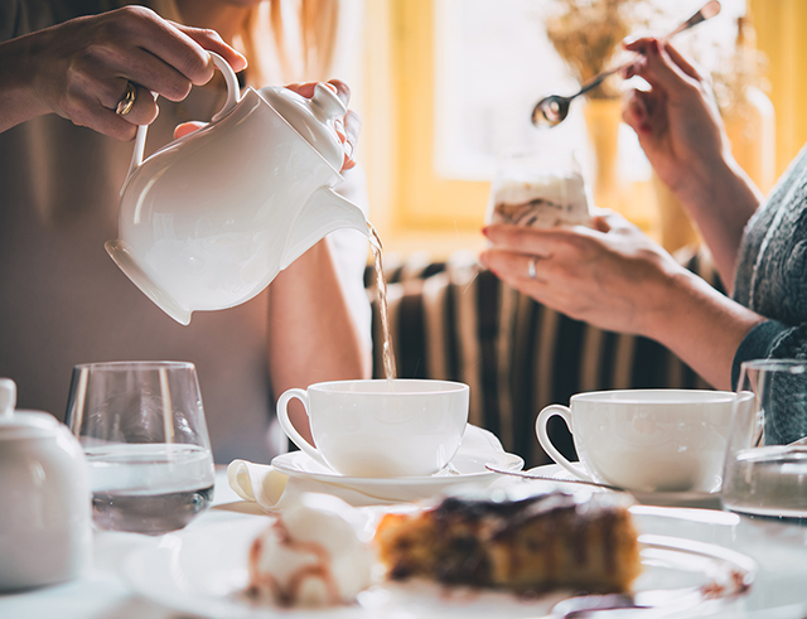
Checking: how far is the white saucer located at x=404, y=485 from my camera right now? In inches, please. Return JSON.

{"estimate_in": 28.8}

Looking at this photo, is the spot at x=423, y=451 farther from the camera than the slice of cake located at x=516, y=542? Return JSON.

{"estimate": true}

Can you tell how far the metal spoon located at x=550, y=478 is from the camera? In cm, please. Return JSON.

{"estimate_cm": 77.1}

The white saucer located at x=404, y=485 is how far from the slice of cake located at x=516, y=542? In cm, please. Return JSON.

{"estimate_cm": 16.7}

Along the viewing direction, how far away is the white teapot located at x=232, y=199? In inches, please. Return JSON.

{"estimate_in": 29.0}

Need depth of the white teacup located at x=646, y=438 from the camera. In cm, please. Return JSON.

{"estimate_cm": 73.5}

